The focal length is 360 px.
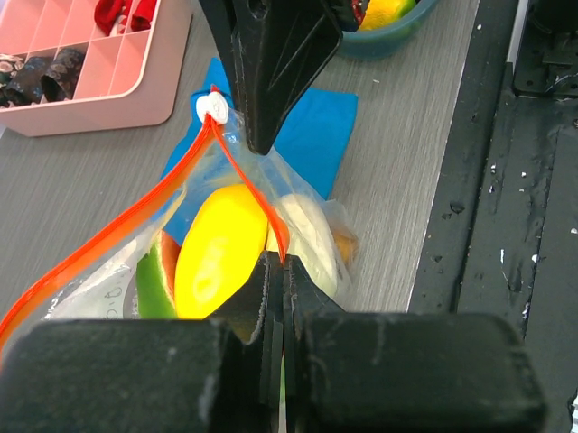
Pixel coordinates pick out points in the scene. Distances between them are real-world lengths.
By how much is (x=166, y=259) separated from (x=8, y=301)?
404 millimetres

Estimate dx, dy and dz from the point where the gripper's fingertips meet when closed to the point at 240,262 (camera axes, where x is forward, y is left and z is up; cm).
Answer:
(8.4, 2.9, -1.0)

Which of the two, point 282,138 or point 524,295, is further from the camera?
point 282,138

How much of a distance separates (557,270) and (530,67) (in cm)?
22.1

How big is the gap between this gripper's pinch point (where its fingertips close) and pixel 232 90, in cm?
9.5

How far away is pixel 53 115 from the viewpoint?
48.8 centimetres

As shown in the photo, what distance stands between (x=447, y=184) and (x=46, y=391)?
1.334 feet

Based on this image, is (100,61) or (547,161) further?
(100,61)

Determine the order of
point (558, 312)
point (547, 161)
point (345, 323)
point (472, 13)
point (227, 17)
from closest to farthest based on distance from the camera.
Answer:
point (345, 323) → point (227, 17) → point (558, 312) → point (547, 161) → point (472, 13)

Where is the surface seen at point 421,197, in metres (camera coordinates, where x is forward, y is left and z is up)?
(0.380, -0.141, 0.023)

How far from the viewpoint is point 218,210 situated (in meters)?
0.246

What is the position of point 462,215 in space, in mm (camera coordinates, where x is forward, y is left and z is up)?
(374, -183, 4)

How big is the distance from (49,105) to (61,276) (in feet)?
1.219

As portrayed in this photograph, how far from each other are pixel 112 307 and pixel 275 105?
163mm

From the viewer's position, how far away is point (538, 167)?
0.355m

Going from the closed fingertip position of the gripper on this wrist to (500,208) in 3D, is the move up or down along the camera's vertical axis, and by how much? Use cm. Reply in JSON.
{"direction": "up", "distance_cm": 2.8}

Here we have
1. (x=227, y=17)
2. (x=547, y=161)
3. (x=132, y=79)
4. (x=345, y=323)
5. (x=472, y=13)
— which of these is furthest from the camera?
(x=132, y=79)

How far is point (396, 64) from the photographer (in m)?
0.435

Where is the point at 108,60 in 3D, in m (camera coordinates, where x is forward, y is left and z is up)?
(0.515, 0.266, 0.231)

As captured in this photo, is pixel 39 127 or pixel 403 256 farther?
pixel 39 127

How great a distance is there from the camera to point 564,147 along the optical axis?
353 mm

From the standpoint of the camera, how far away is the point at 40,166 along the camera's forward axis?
55.4cm

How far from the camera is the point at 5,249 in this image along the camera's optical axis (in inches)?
20.48

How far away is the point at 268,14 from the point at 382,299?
290 mm

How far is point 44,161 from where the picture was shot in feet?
1.818

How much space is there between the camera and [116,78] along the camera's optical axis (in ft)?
1.560

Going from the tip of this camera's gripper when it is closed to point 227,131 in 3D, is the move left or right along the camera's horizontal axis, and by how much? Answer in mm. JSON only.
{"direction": "left", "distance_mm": 29}
